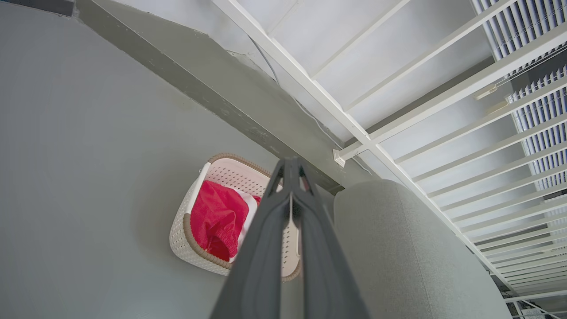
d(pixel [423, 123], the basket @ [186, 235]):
114.3 cm
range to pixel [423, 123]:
105.5 cm
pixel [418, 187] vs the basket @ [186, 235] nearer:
the basket @ [186, 235]
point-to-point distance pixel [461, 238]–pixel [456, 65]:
108.5 cm
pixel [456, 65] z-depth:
89.7 cm
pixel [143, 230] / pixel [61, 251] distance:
12.4 cm
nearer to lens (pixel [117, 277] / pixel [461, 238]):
pixel [117, 277]
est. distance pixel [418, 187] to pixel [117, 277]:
127.2 cm
